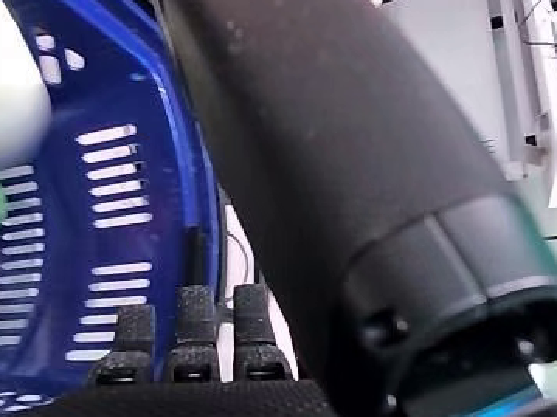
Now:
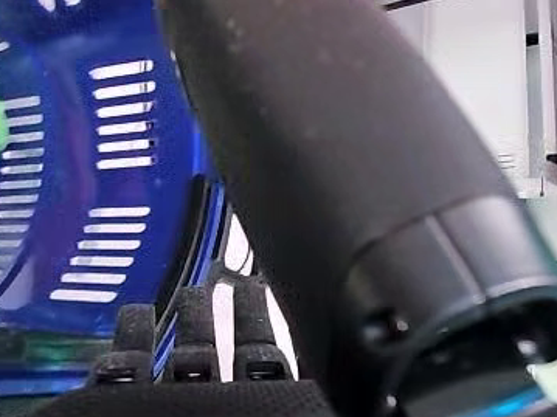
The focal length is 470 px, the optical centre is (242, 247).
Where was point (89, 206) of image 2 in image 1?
[92, 266]
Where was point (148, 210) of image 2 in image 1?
[149, 265]
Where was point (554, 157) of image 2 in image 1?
[532, 139]
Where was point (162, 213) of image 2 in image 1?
[162, 267]
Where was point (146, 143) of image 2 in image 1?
[140, 200]
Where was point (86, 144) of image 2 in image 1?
[82, 206]
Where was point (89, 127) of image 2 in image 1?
[83, 190]
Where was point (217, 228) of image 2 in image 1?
[216, 275]
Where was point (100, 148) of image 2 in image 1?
[96, 208]
